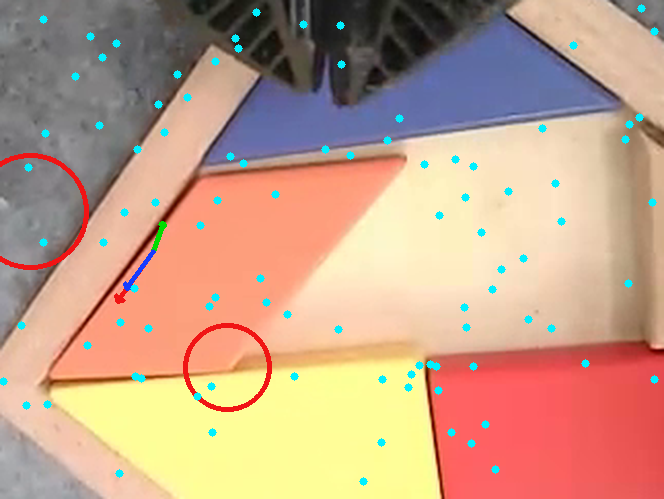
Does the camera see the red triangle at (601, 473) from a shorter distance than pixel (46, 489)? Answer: yes
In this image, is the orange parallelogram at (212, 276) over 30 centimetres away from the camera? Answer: no
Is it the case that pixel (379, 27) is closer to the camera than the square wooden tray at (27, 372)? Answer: yes
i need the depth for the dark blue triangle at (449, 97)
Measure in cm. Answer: ~15.1 centimetres
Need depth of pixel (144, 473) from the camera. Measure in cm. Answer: ~17.0 centimetres
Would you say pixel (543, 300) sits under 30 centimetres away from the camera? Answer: yes
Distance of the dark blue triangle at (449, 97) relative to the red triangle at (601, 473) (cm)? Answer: ~6.6 centimetres
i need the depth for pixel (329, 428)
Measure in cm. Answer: ~16.2 centimetres
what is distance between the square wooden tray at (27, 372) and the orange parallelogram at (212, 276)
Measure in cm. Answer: ~4.2 centimetres
